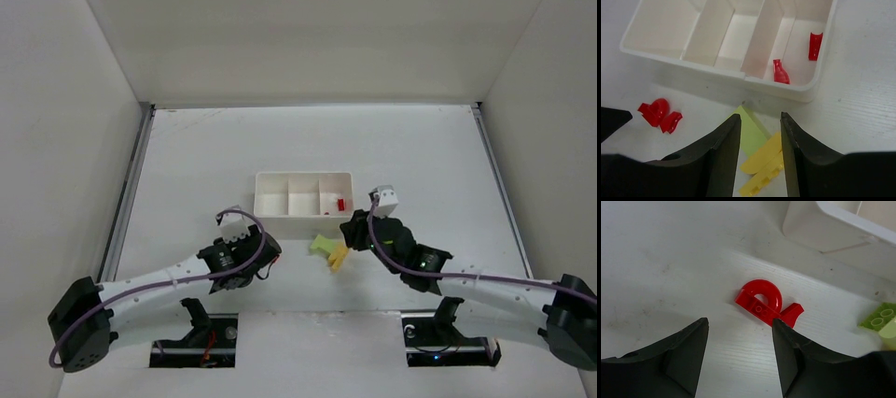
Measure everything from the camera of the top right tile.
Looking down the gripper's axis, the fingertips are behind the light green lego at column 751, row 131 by 3.9 centimetres.
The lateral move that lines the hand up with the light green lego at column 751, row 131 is 1.3 centimetres to the left.
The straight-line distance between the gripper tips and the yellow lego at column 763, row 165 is 10.0 centimetres.
